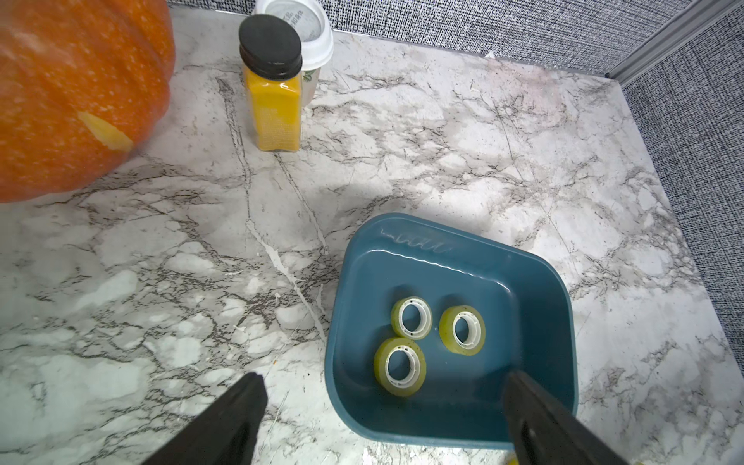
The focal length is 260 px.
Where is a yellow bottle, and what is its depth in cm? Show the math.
Location: (269, 39)
Opposite edges: (245, 85), (300, 81)
Apparent size = √((300 - 245)² + (85 - 81)²) = 55 px
True size ≈ 4.0 cm
Distance from the camera = focal length × true size / apparent size = 260 × 4.0 / 55 = 18.9 cm
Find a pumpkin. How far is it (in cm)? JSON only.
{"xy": [89, 54], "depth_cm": 14.0}
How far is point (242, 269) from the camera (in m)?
0.23
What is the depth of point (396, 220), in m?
0.22
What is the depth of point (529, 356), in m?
0.29
